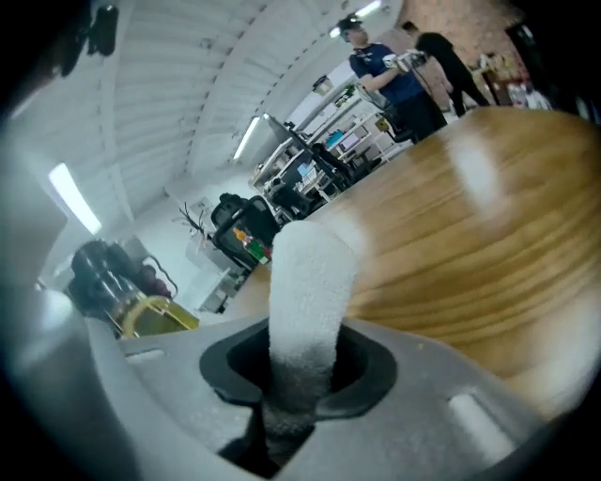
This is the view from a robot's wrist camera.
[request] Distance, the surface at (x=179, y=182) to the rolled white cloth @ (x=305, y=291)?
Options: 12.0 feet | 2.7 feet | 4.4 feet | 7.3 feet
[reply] 12.0 feet
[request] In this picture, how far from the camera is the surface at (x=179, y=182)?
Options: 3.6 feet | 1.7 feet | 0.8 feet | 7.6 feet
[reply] 7.6 feet
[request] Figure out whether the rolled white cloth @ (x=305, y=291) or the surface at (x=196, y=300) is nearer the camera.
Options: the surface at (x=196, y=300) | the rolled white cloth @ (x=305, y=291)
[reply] the rolled white cloth @ (x=305, y=291)
